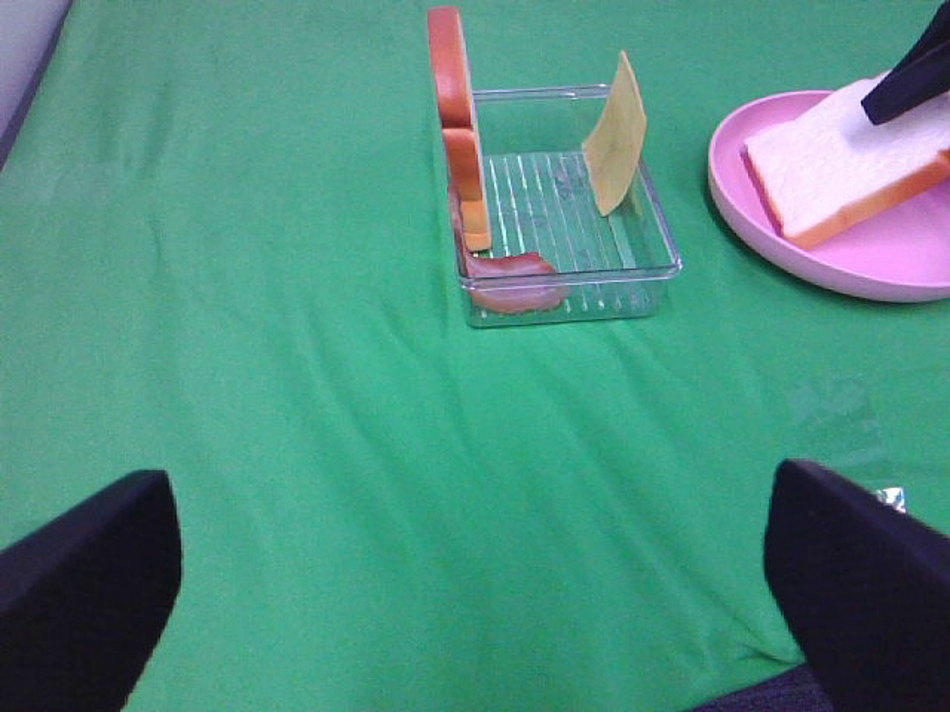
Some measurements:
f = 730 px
Along the approach direction, how far is the green cloth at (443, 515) past the fingertips?
a: 15 centimeters
b: 22 centimeters
b

